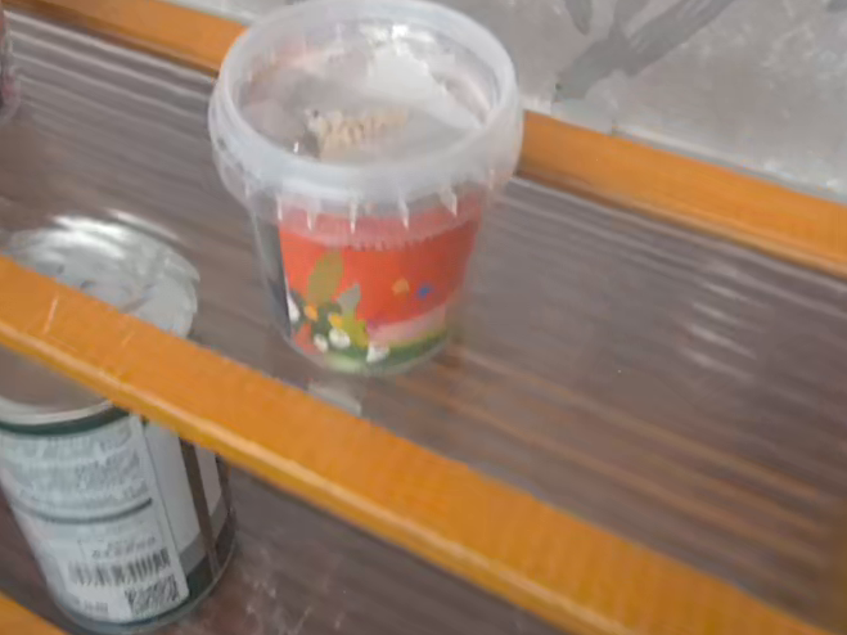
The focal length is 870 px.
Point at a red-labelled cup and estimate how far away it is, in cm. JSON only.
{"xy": [368, 121], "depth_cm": 19.5}
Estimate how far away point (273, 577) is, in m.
0.341
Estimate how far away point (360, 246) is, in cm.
18.0
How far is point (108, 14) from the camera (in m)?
0.332
